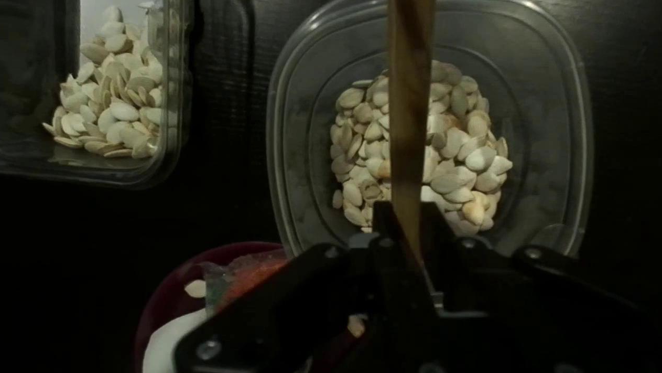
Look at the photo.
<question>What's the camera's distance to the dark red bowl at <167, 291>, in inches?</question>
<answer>11.4 inches</answer>
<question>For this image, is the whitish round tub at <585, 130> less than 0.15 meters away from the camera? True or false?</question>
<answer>false</answer>
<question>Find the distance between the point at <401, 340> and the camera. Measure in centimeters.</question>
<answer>7.7 centimeters</answer>
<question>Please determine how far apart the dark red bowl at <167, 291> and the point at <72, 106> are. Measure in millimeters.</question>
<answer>147 millimeters</answer>
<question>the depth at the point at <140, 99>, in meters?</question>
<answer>0.253 meters</answer>
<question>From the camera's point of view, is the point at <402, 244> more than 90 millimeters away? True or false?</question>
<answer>true</answer>
